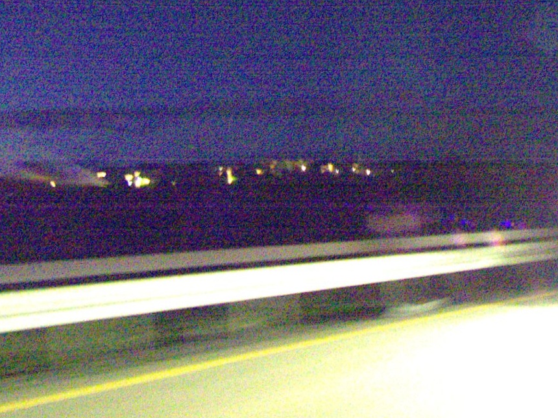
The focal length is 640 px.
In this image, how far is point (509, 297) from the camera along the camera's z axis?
30.8ft

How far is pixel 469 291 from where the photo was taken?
10414 mm

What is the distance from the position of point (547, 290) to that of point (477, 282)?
1.57 metres

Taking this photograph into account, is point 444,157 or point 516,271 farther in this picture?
point 444,157

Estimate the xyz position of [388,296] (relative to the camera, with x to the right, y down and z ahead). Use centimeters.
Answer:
(173, 131, 1017)

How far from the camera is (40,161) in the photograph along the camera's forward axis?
70.9m

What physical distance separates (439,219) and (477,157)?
6.01 metres

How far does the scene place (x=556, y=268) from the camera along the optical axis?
534 inches

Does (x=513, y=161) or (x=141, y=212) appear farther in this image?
(x=141, y=212)

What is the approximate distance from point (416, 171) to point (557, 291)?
34725mm

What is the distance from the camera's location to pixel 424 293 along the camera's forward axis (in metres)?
10.3

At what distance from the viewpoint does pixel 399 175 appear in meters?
45.1

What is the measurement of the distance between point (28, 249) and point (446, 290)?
23.4 feet

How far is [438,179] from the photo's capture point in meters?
49.3

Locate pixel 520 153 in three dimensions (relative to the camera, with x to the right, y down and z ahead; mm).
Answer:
(16679, -3741, 44646)

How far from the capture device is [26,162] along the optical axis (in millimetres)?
71074

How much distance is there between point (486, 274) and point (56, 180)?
6820cm

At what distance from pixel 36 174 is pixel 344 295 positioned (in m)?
64.4

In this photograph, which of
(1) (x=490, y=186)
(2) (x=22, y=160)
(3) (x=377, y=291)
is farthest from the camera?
(2) (x=22, y=160)

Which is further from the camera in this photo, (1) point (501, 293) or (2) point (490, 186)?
(2) point (490, 186)

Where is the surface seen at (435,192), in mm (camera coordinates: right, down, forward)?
(10792, -1139, 44310)

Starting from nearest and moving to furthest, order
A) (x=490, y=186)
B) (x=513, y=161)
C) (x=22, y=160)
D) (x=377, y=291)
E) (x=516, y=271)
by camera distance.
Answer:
(x=377, y=291) < (x=516, y=271) < (x=490, y=186) < (x=513, y=161) < (x=22, y=160)

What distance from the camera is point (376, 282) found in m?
8.79
